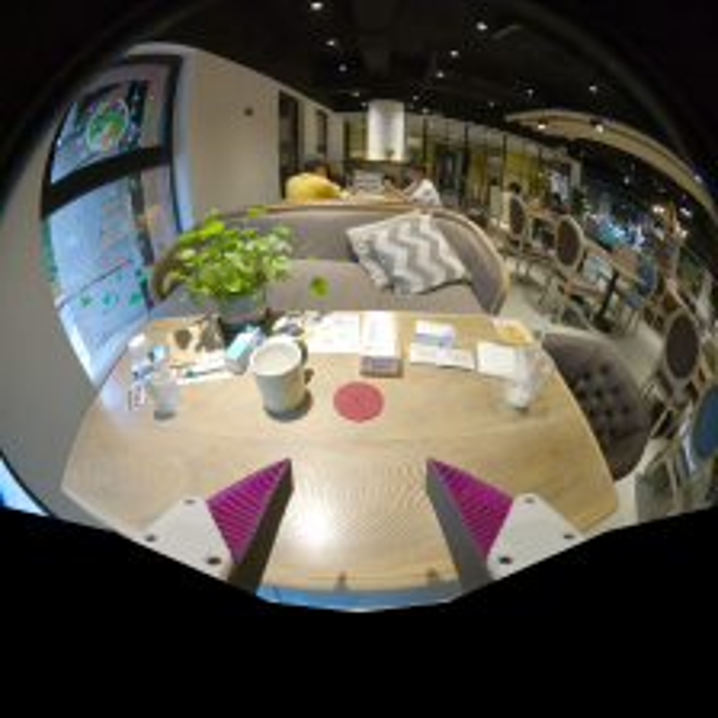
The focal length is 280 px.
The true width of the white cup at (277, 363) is 0.076 m.
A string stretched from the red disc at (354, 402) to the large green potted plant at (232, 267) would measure 0.370 m.
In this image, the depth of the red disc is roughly 0.495 m.
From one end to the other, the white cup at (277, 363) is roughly 0.126 m.
